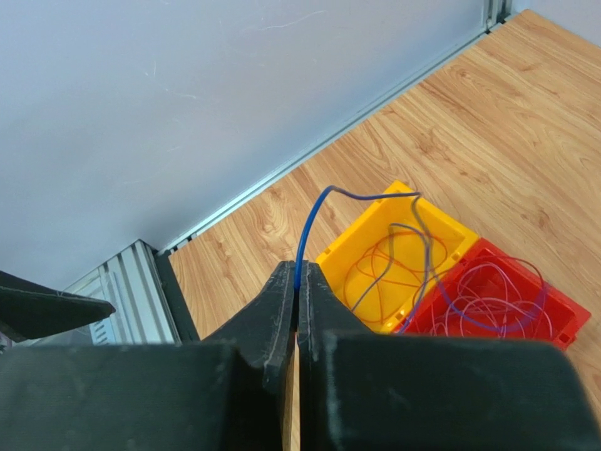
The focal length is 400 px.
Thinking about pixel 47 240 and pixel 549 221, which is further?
pixel 47 240

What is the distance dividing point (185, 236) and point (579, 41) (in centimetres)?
68.8

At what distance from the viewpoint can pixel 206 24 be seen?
19.15 inches

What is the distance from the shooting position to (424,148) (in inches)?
23.38

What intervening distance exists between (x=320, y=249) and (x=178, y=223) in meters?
0.278

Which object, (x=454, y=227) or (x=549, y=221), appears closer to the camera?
(x=454, y=227)

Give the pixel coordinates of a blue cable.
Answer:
(303, 235)

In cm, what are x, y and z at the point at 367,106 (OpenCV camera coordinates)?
(11.2, -20.0, 68.0)

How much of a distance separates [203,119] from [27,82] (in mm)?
215

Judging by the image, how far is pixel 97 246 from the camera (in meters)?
0.662

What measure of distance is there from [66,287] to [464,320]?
64.2 centimetres

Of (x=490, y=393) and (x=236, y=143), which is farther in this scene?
(x=236, y=143)

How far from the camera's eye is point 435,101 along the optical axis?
2.046ft

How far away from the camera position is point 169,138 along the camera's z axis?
0.578 meters

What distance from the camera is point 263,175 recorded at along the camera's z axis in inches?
28.23

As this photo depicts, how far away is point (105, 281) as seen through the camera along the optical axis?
68.1cm

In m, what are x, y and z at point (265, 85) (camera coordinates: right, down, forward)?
(-0.051, -0.204, 0.587)

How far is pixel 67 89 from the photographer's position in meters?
0.466
